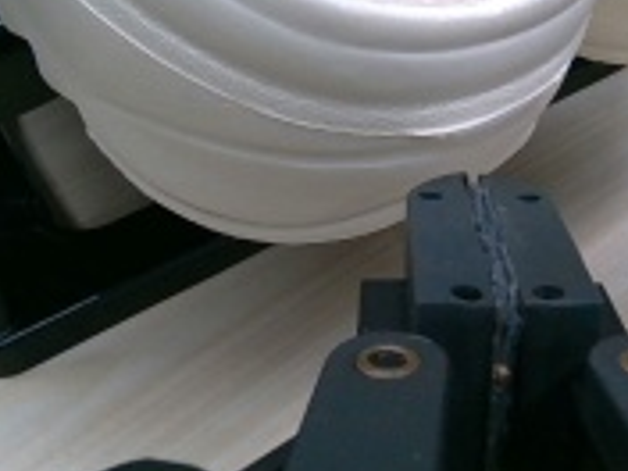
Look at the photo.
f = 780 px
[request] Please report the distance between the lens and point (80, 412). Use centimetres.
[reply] approx. 22.0 centimetres
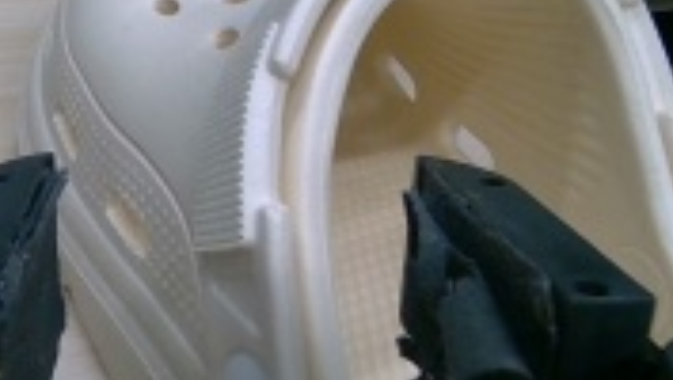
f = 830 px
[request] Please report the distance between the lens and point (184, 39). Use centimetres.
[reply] approx. 17.6 centimetres
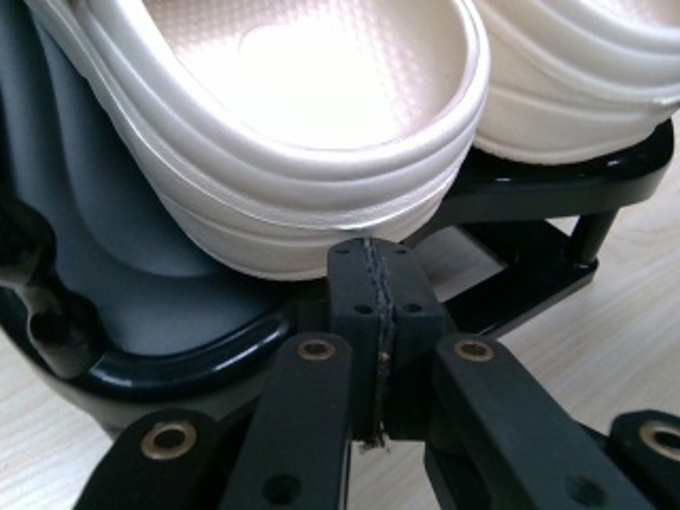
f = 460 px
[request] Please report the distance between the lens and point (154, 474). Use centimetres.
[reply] approx. 5.1 centimetres
